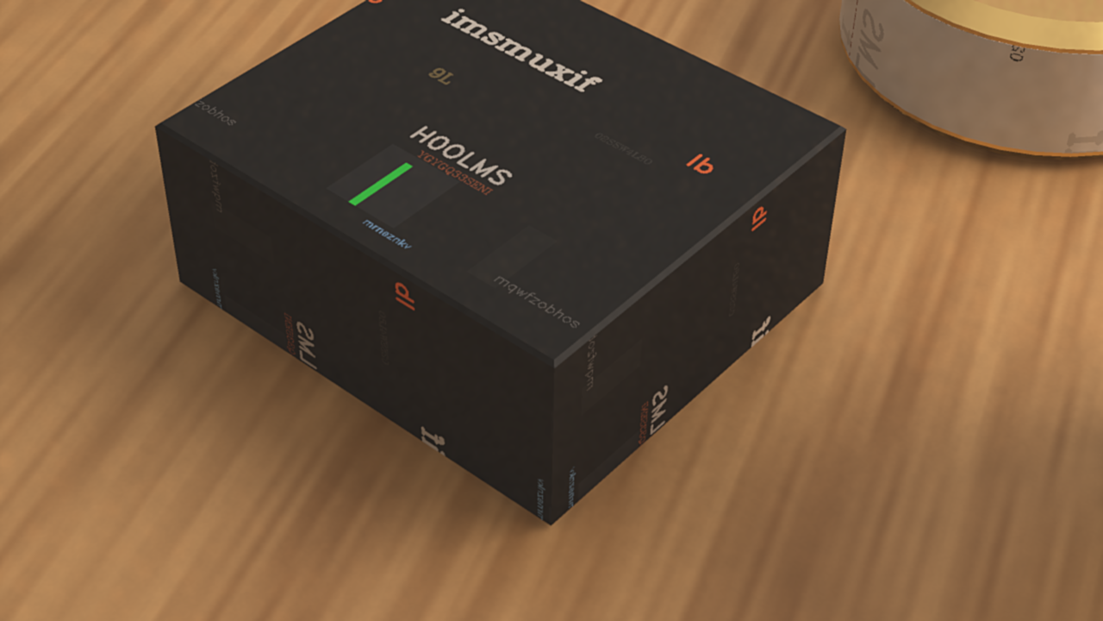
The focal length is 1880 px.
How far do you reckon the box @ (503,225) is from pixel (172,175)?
68 mm
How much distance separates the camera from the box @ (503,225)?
321 mm
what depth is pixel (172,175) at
347 mm
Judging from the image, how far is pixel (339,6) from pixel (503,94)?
104 mm
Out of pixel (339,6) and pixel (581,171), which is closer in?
pixel (581,171)
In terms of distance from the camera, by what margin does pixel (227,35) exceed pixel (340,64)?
75 mm
